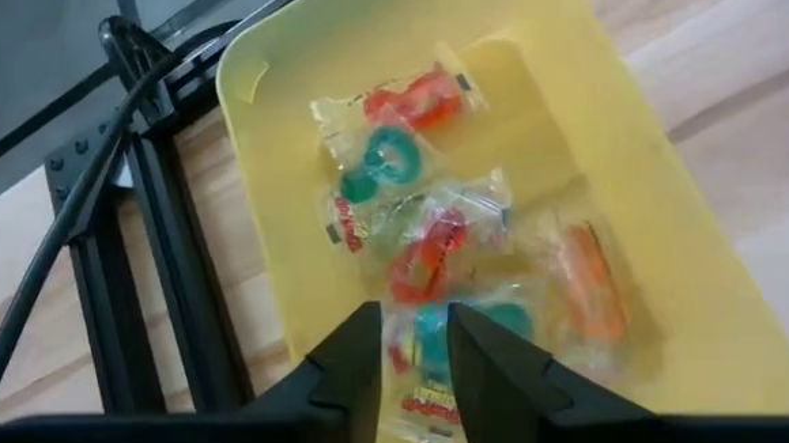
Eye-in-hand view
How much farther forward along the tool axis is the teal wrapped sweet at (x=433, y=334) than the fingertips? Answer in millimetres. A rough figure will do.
52
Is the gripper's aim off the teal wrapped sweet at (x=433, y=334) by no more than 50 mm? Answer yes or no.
Yes.
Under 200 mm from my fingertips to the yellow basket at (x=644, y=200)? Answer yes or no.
Yes.
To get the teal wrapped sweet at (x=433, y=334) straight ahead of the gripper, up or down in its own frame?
down
